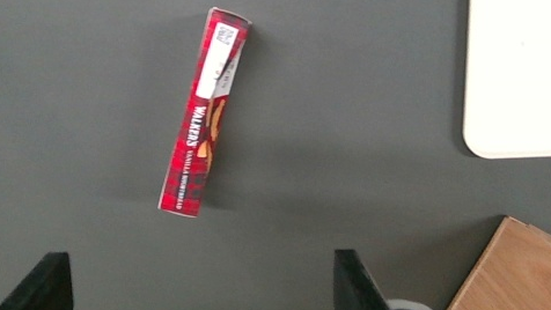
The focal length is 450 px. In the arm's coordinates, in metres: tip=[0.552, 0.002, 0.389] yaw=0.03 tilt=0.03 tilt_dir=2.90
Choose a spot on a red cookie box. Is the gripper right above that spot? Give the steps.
Red cookie box: at (204, 116)
Where the gripper would land: (228, 103)
Gap right in the image ≈ -0.021 m
Gap up in the image ≈ 0.001 m
Image right, in the arm's axes = (cos(yaw), sin(yaw)) = (cos(0.03), sin(0.03)) = (1.000, 0.030)
Image up, in the arm's axes = (-sin(yaw), cos(yaw)) = (-0.030, 1.000)
Move = gap right × image right + gap up × image up = -0.021 × (1.000, 0.030) + 0.001 × (-0.030, 1.000) = (-0.021, 0.000) m
Goal = tip + move = (0.552, 0.002) + (-0.021, 0.000) = (0.531, 0.002) m
Length of the move = √((-0.021)² + 0.000²) = 0.021 m
Lined up (within 0.02 m)? 0.021 ≥ 0.02, so no
